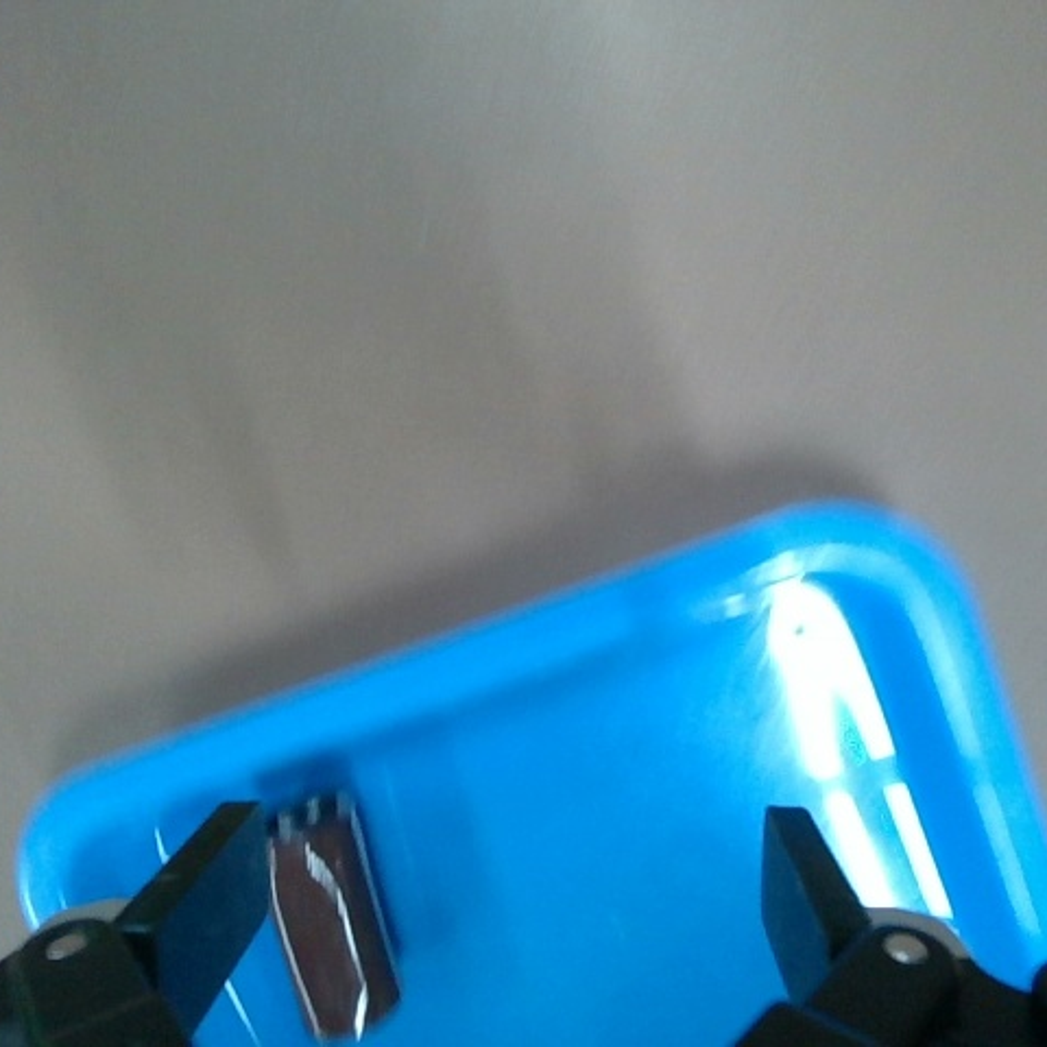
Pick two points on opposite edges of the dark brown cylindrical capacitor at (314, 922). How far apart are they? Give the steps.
Actual span ≈ 2.5 cm
Endpoints: (280, 932), (377, 907)
Apparent span = √((377 − 280)² + (932 − 907)²) = 100 px
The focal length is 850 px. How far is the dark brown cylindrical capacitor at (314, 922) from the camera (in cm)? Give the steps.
Depth = focal length × actual span / apparent span = 850 × 2.5 / 100 = 21.2 cm
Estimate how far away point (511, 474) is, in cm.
22.9
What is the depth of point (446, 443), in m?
0.23
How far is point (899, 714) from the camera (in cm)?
22.6
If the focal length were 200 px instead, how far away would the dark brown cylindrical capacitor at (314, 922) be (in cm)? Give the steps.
Depth = focal length × actual span / apparent span = 200 × 2.5 / 100 = 5.0 cm
